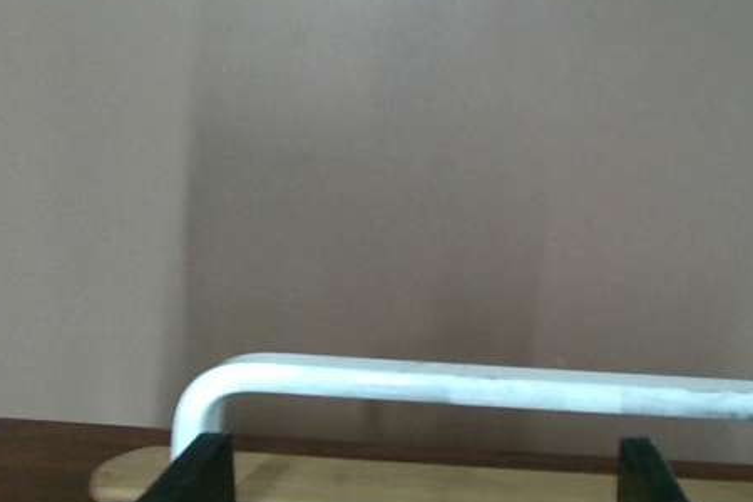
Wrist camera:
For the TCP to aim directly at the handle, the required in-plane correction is 0.039 m left and 0.026 m up.
